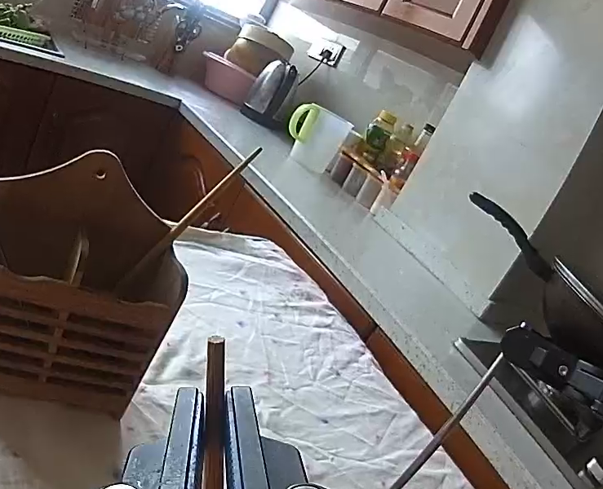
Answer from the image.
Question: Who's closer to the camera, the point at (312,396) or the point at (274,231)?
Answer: the point at (312,396)

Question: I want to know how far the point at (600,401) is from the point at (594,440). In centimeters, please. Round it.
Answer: around 66cm

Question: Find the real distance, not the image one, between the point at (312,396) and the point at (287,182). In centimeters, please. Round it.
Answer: around 62cm

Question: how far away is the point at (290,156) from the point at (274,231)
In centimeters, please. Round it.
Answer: around 45cm

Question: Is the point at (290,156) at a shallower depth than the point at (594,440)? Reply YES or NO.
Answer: NO

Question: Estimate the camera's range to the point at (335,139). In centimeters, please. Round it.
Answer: around 132cm

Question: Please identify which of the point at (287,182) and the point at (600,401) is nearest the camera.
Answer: the point at (600,401)

